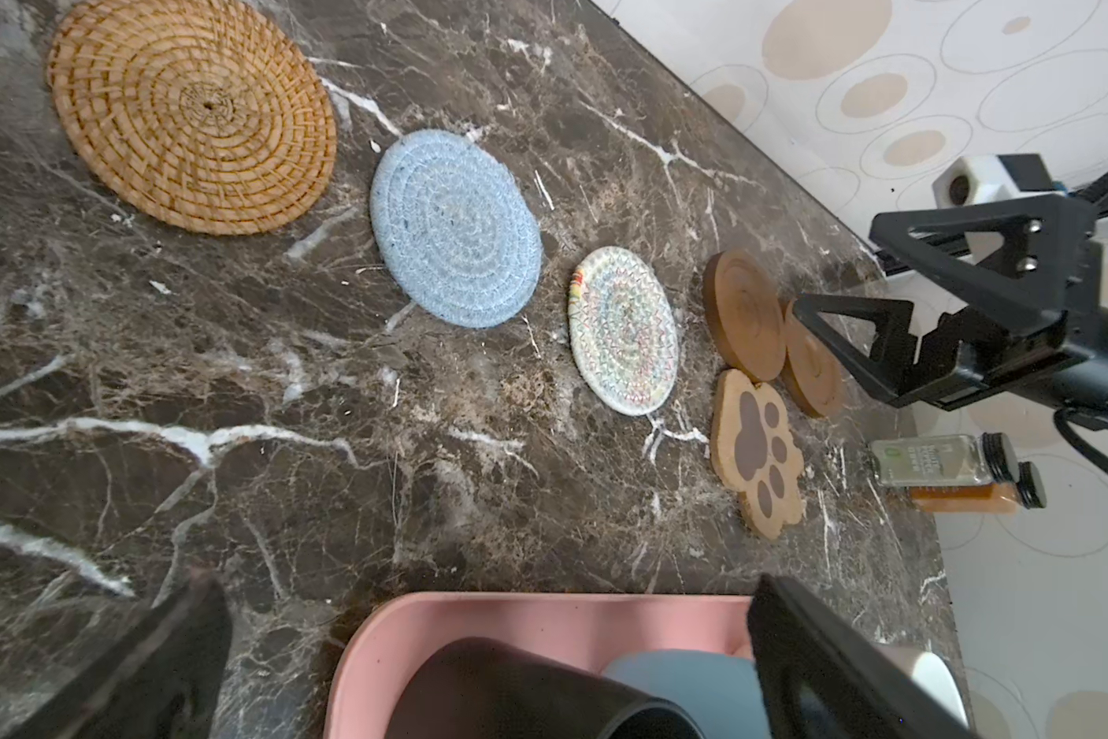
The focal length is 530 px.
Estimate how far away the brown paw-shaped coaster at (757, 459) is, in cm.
39.3
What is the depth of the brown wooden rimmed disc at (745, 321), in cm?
41.9
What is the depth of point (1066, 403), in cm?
28.1
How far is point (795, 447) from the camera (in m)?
0.453
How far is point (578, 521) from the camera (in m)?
0.294
